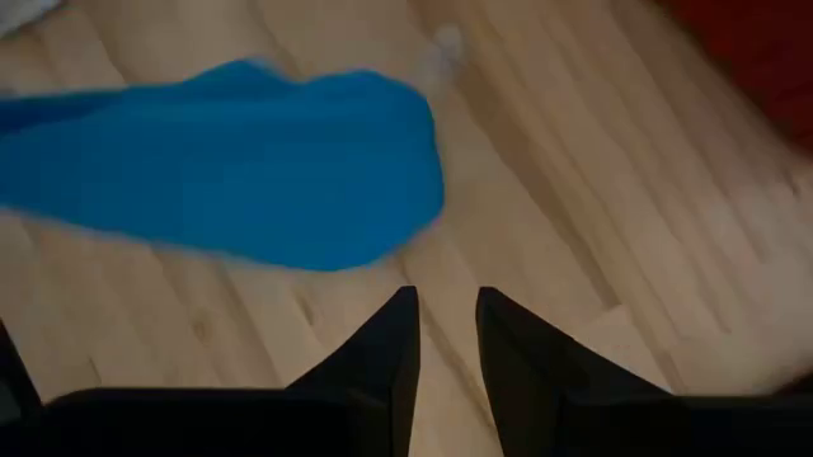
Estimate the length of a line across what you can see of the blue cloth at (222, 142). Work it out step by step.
Actual size: about 16.1 cm
Opposite edges: (213, 249), (229, 64)
Apparent size = sqrt((229 - 213)^2 + (249 - 64)^2) = 186 px
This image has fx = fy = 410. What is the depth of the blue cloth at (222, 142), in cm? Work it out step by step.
Depth = focal length * actual size / apparent size = 410 * 16.1 / 186 = 35.5 cm
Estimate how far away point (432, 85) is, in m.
0.346
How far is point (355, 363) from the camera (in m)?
0.064
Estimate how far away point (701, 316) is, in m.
0.325
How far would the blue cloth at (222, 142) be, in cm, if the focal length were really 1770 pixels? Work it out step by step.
Depth = focal length * actual size / apparent size = 1770 * 16.1 / 186 = 153.2 cm
